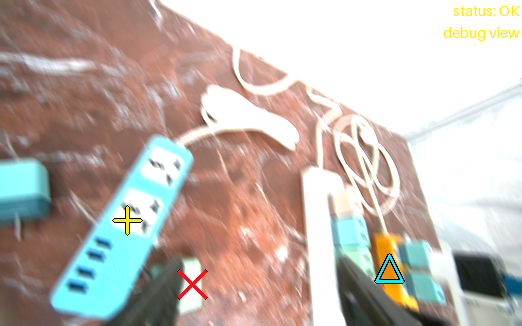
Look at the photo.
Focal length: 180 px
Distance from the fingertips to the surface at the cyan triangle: 0.394 metres.
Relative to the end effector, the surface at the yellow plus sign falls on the left.
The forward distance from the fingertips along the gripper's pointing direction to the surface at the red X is 0.055 metres.
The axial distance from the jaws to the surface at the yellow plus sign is 0.074 metres.
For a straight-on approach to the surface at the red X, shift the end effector 0.068 metres left and 0.102 metres down.
